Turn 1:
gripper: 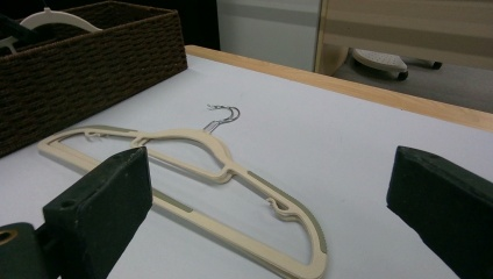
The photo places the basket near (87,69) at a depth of 15.9 in.
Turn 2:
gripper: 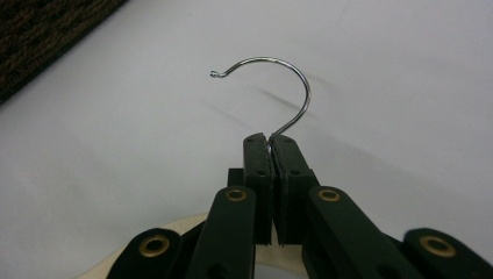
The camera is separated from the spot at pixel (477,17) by 6.3 in.
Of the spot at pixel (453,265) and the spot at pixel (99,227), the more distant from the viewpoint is the spot at pixel (99,227).
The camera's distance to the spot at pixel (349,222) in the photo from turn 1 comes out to 9.9 in.
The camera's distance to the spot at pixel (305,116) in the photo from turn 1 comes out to 15.7 in.
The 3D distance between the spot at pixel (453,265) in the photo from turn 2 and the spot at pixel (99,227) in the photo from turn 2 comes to 6.2 in.
